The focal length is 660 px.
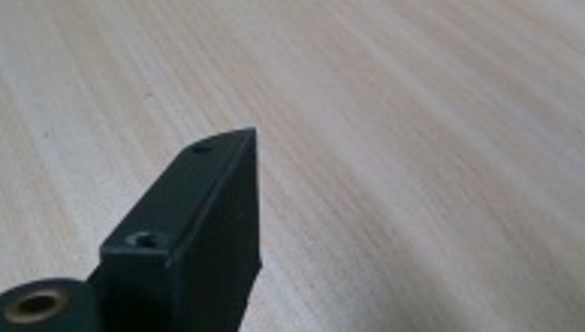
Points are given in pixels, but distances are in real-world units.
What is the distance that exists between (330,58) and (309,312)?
2.40 inches

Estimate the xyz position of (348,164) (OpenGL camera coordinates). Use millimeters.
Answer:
(13, 0, -144)

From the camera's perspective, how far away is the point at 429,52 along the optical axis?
0.489ft

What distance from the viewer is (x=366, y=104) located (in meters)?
0.15

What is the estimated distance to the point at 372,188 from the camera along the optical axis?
0.14 m

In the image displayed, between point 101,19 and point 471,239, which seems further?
point 101,19

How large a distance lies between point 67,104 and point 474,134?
107mm

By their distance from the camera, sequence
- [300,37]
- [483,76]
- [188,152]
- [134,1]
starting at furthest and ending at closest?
1. [134,1]
2. [300,37]
3. [483,76]
4. [188,152]

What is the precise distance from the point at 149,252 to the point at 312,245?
0.07 m

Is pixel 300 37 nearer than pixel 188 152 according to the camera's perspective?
No

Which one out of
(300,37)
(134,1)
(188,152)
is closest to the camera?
(188,152)

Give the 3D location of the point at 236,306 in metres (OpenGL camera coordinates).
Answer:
(-0.007, -0.019, -0.090)

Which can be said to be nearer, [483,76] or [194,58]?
[483,76]

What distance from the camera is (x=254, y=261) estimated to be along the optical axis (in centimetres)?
9.9

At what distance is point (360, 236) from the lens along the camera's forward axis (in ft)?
0.44

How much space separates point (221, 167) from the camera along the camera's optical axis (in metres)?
0.09

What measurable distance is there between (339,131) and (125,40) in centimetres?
7.1

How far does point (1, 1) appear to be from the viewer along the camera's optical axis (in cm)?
20.8

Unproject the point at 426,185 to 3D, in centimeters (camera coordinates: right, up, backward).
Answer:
(2.8, -0.4, -13.5)

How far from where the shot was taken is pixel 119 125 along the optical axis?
0.17 metres

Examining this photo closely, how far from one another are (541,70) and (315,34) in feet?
0.18

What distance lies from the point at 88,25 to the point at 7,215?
0.06 m

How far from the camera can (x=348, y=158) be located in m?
0.14
